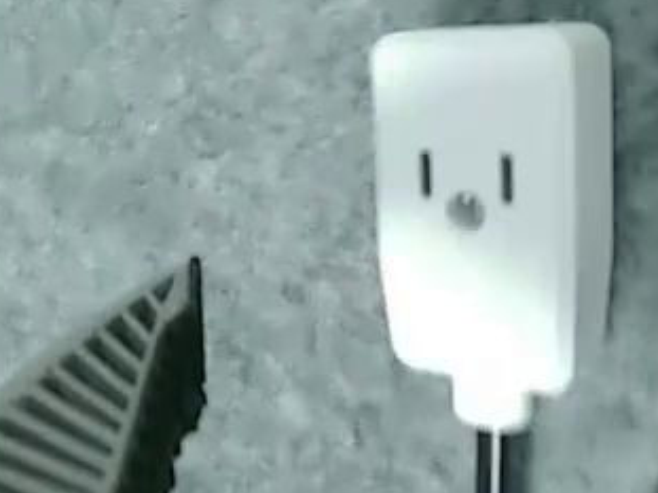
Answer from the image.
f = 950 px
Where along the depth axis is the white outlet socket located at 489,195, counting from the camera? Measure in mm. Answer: The camera is 137 mm from the white outlet socket located at 489,195.
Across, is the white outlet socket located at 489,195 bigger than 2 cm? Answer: Yes
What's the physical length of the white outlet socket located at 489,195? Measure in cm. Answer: 6.0 cm, roughly.
